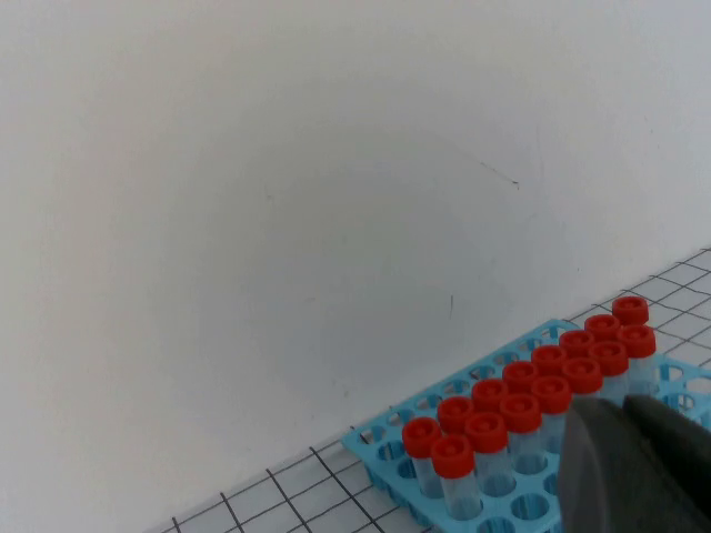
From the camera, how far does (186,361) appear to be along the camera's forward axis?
64.3 centimetres

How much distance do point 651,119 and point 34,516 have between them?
2.542 ft

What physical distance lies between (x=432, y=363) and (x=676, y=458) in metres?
0.681

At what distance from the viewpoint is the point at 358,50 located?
621 millimetres

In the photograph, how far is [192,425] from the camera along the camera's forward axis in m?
0.665

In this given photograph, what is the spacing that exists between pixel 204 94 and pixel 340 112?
126 mm

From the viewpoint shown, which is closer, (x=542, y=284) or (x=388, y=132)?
(x=388, y=132)

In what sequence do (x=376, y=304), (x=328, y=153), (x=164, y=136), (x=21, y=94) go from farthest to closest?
(x=376, y=304)
(x=328, y=153)
(x=164, y=136)
(x=21, y=94)

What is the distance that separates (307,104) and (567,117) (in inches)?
11.89

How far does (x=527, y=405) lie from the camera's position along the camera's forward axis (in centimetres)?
52.2

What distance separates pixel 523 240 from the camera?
76.2 centimetres

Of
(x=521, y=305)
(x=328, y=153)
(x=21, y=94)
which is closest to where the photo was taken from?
(x=21, y=94)

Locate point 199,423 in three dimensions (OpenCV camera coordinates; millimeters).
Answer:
(-157, 148, 668)

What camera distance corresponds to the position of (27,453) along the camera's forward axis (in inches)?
23.84

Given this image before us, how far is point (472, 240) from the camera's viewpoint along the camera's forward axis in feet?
2.408

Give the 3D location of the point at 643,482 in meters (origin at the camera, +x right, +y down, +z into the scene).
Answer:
(0.035, 0.026, 0.083)

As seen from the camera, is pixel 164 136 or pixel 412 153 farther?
pixel 412 153

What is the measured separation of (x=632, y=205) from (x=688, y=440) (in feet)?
2.584

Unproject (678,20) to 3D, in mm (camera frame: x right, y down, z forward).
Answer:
(363, -289, 774)

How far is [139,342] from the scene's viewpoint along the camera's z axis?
0.619 meters

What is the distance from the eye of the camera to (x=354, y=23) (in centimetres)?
61.3

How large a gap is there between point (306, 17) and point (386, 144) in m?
0.139

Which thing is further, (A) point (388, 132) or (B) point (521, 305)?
(B) point (521, 305)
